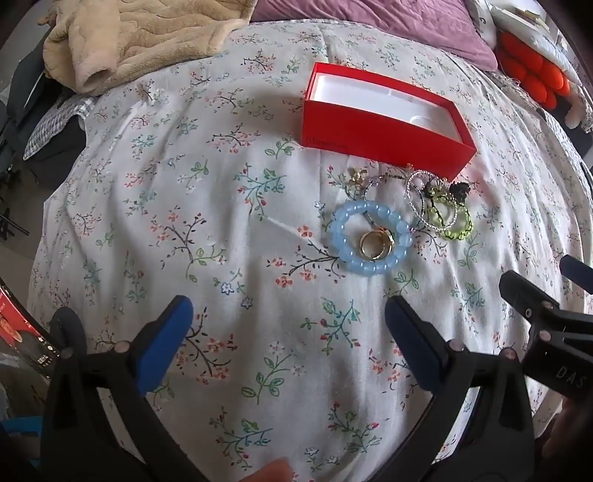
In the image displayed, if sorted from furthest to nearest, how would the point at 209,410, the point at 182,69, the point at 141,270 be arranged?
1. the point at 182,69
2. the point at 141,270
3. the point at 209,410

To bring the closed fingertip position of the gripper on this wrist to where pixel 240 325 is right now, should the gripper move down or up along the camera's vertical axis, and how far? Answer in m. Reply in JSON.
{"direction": "down", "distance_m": 0.029}

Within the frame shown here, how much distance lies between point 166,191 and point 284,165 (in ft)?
0.400

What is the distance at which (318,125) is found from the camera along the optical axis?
19.6cm

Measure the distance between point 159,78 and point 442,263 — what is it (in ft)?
1.680

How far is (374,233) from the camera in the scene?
0.181 meters

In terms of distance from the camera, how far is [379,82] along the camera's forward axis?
0.689 feet

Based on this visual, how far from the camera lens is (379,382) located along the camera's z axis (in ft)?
0.416

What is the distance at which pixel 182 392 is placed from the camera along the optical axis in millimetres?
123

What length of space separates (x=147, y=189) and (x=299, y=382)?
0.766 ft

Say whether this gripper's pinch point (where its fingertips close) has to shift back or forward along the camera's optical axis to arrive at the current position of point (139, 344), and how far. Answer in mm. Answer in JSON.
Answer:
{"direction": "back", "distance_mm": 69}

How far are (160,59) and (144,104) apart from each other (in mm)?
107

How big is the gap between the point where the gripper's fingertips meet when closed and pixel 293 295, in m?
0.026

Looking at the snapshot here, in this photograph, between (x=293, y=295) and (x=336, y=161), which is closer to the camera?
(x=293, y=295)

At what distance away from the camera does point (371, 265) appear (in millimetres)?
170

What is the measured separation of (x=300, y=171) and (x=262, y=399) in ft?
0.620

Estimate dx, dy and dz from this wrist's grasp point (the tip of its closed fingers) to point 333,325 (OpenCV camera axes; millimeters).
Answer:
(31, 27, 13)

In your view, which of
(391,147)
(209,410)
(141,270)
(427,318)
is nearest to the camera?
(209,410)

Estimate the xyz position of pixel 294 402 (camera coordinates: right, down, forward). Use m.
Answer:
(0.005, 0.112, 0.121)

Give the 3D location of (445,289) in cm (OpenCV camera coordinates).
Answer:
(13.5, 4.7, 15.6)

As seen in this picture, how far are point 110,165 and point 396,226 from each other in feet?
1.216

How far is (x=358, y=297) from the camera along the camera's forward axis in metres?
0.158

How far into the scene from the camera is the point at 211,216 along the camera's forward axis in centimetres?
18.9

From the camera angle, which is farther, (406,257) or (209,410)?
(406,257)

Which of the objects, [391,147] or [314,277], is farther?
[391,147]

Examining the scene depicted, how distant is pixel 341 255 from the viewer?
0.172m

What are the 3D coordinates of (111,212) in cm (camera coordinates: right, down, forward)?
(-20.4, -2.5, 20.6)
